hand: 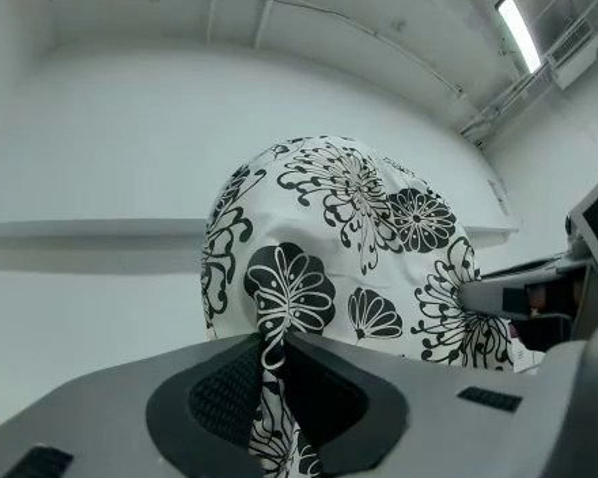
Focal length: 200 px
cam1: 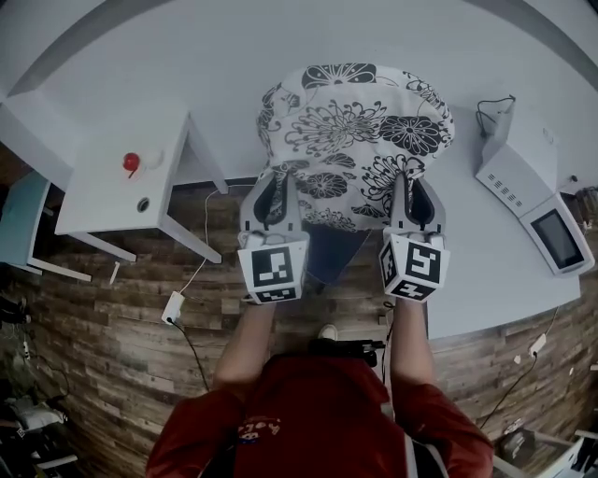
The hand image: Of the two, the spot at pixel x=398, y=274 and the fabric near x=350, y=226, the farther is the spot at pixel x=398, y=274.
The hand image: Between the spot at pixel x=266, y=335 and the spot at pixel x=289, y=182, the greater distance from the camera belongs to the spot at pixel x=289, y=182.
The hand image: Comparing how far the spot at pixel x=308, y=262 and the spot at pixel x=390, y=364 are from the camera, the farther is the spot at pixel x=308, y=262.
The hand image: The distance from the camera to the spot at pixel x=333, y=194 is 14 centimeters.
